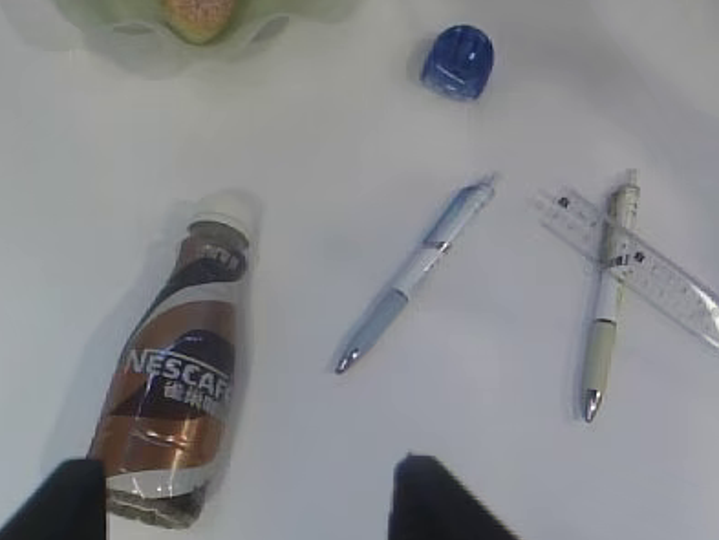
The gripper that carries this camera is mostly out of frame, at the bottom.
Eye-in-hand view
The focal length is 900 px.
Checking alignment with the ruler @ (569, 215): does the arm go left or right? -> right
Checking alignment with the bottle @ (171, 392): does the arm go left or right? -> left
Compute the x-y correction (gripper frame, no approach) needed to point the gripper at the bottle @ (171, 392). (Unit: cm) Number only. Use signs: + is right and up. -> (-3.2, -11.7)
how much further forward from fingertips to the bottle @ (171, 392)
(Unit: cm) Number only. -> 25.9
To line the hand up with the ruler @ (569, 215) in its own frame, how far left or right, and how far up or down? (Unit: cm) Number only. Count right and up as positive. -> (18.3, -7.1)
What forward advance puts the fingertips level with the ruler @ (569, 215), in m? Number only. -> 0.384
